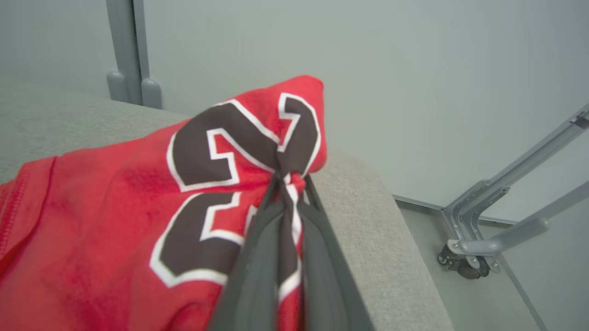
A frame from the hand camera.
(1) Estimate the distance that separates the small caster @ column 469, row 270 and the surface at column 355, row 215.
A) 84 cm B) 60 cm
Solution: B
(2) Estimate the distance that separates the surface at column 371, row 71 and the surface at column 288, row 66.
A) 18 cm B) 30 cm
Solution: A
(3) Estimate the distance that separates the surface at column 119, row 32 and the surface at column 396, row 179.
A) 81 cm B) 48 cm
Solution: A
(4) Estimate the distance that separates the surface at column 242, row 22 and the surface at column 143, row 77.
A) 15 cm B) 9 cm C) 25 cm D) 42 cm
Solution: C
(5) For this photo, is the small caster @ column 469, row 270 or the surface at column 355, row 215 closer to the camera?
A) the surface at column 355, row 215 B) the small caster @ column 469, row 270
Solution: A
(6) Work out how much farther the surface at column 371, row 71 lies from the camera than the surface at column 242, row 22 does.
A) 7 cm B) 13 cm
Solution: A
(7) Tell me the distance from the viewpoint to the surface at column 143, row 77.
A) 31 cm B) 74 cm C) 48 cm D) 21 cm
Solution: C
